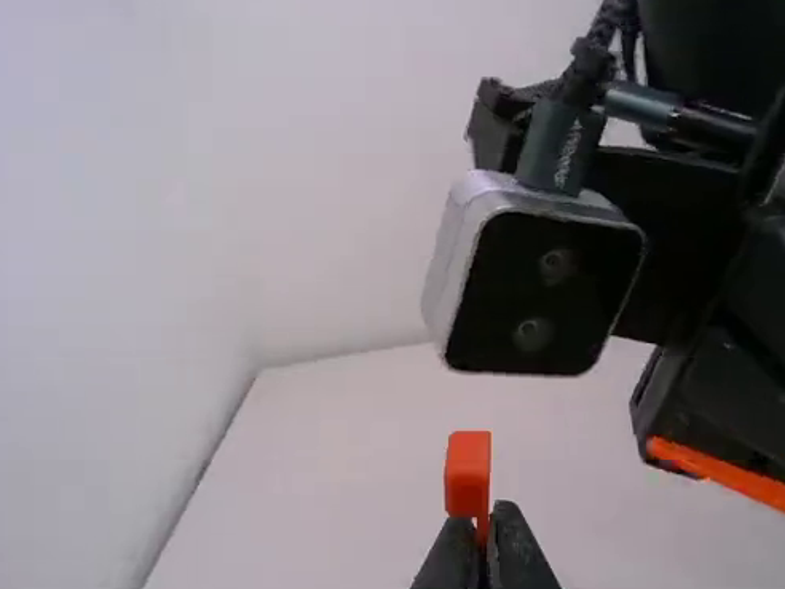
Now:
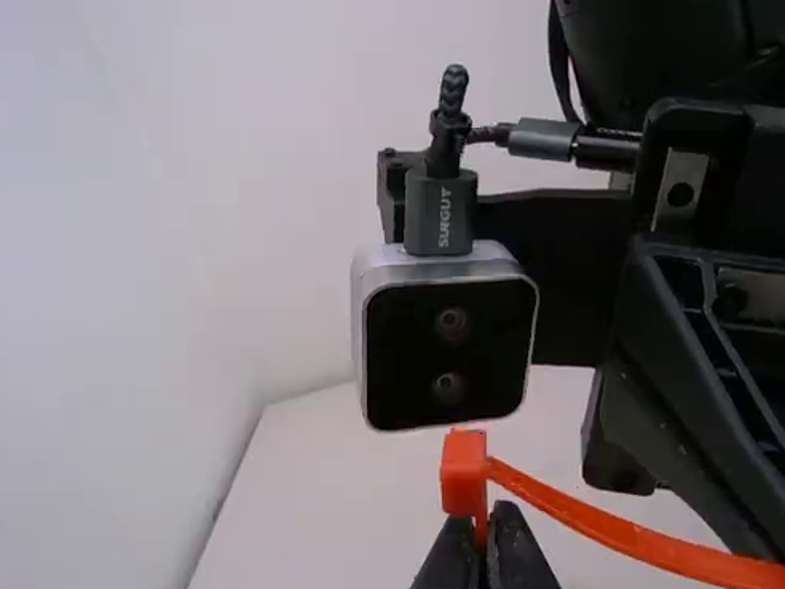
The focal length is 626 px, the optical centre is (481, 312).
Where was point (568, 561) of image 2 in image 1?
[548, 551]
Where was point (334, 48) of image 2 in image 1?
[365, 23]
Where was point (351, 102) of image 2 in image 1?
[377, 80]
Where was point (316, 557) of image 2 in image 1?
[298, 524]
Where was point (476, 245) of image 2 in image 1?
moved
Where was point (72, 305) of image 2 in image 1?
[82, 249]
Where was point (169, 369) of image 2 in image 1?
[169, 325]
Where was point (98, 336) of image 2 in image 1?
[103, 283]
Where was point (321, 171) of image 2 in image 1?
[339, 145]
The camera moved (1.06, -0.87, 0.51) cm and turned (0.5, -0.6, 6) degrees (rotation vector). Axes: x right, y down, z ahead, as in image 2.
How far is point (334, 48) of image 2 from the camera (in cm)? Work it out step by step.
Same point in image 1: (365, 23)
Lens distortion: small
Without the rotation = (365, 23) rotated by (-0.5, 0.6, -6) degrees = (343, 43)
Parallax in x = 343 − 334 = 9 px, too small to triangulate
Estimated depth ≈ 78.4 cm
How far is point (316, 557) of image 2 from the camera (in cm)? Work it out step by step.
Same point in image 1: (298, 524)
Lens distortion: small
Without the rotation = (298, 524) rotated by (-0.5, 0.6, -6) degrees = (328, 547)
Parallax in x = 328 − 316 = 12 px
Pixels from centre = 328 − 481 = -153 px
Depth = (focal length × move right − pixels from centre × move ahead) / parallax = (626 × 1.06 − (-153) × 0.51) / 12 = (663.56 − (-78.03)) / 12 = 741.59 / 12 = 61.8 cm
